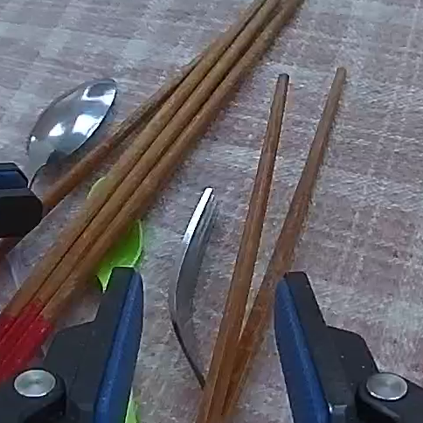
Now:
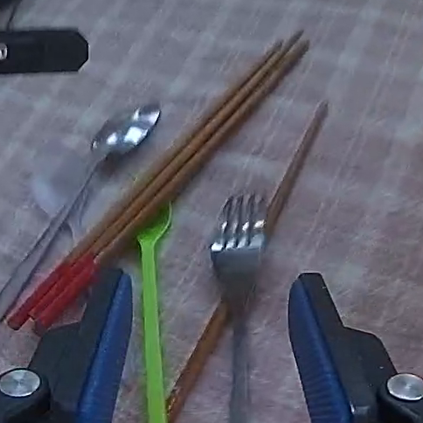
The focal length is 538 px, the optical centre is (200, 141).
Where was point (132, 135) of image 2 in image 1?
[82, 126]
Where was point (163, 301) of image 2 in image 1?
[147, 365]
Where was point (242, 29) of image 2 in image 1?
out of view
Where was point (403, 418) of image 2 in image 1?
on the gripper
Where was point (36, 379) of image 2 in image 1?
on the gripper
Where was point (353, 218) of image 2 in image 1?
[402, 233]
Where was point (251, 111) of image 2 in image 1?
[240, 83]
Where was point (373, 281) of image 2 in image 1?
out of view
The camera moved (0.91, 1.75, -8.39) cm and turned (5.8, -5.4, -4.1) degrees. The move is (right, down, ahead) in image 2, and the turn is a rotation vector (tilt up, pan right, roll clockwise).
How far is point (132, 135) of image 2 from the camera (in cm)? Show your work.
Same point in image 1: (82, 126)
Lens distortion: small
With the camera's turn undone = (82, 126) rotated by (-5.8, 5.4, 4.1) degrees = (133, 174)
Parallax in y = 174 - 135 = 39 px
Pixels from centre = 174 - 141 = 33 px
Depth = (focal length · move down - pixels from centre · move ahead) / parallax = (538 · 1.75 - 33 · (-8.39)) / 39 = (941.5 - (-276.87)) / 39 = 1218.37 / 39 = 31.2 cm
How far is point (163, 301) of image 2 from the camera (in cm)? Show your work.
Same point in image 1: (147, 365)
Lens distortion: too large to triangulate
Estimated depth ≈ 25.3 cm
